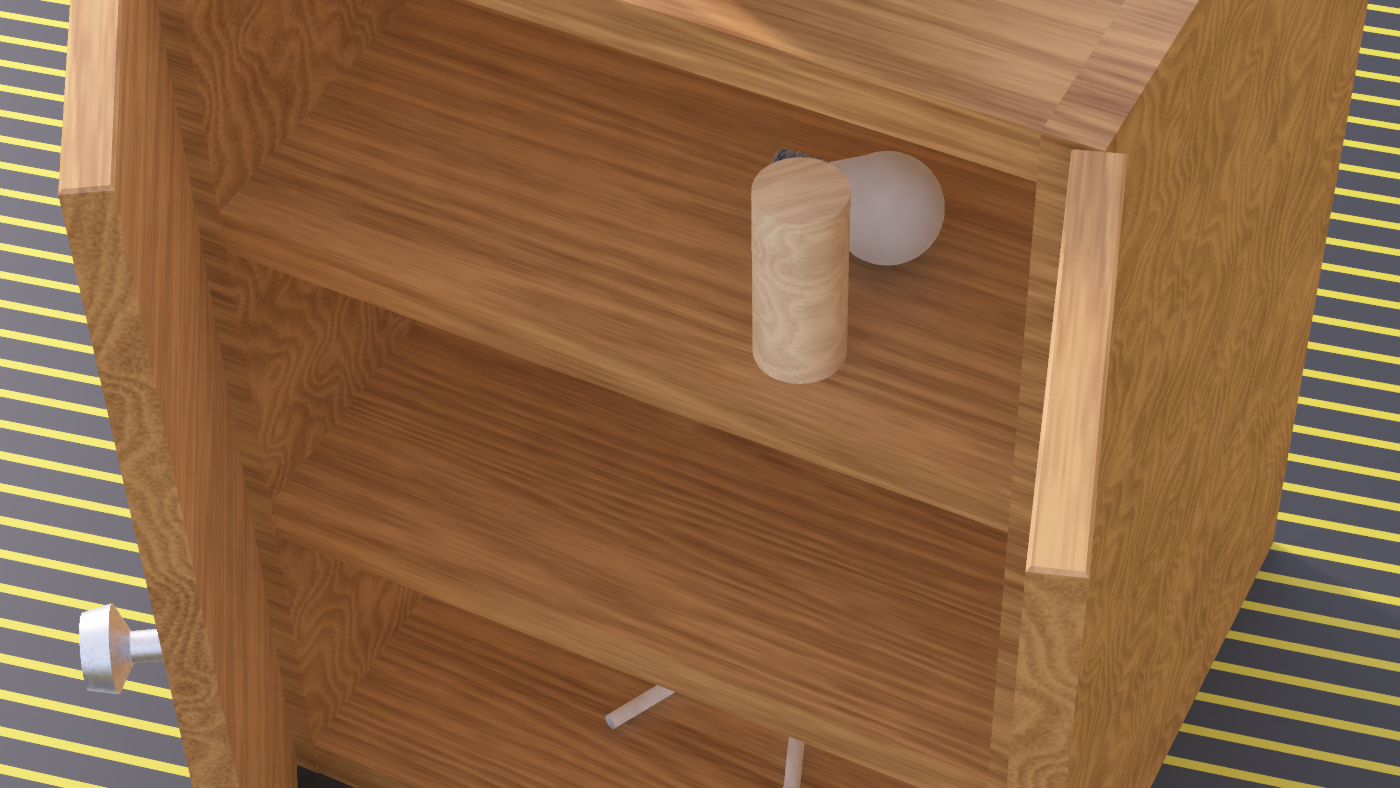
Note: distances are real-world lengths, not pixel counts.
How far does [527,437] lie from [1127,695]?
22.5 cm

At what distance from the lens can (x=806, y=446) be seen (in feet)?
2.982

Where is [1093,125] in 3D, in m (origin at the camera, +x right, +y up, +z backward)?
(0.099, 0.068, -0.782)

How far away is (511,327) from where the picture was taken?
937 millimetres

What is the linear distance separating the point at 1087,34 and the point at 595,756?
44.1 cm

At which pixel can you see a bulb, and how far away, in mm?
(888, 205), 920 mm

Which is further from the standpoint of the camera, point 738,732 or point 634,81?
point 738,732

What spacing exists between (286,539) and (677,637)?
15.0 centimetres

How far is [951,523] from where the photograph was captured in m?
1.053

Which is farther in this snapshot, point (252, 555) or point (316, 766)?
point (316, 766)

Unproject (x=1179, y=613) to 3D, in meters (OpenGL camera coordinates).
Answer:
(0.169, -0.078, -1.098)

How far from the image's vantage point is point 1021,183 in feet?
3.179

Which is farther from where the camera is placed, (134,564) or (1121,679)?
(134,564)

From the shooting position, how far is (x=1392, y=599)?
122.5cm

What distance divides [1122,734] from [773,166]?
0.291 m

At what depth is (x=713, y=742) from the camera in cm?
116.0

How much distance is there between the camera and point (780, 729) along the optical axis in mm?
1013

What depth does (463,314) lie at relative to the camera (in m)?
0.943
